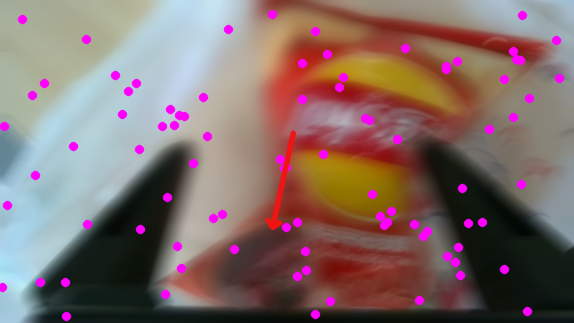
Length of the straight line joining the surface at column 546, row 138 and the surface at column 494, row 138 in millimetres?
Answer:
22 mm
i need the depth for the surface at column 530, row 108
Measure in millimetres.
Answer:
156 mm
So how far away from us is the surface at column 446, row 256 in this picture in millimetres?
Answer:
184 mm
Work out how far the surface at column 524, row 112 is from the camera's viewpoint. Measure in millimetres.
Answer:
158 mm
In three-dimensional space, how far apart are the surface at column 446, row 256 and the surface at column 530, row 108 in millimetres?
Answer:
98 mm
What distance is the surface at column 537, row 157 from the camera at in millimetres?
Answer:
155 mm
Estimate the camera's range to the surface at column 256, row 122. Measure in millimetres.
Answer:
186 mm
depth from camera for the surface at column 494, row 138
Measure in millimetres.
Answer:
167 mm
